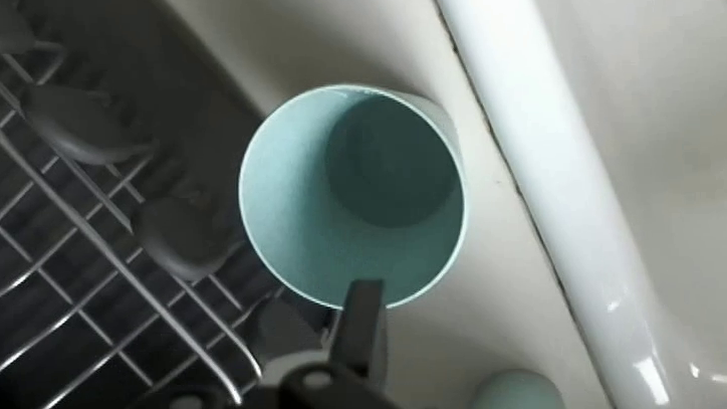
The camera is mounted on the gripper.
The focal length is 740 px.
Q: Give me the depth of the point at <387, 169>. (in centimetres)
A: 40.6 cm
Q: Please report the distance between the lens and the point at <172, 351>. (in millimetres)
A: 413 mm
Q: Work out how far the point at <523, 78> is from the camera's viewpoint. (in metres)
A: 0.368 m
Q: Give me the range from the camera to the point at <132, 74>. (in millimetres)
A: 405 mm
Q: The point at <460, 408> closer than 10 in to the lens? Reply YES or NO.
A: NO
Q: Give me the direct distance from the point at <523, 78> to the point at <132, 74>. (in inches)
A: 8.1 in
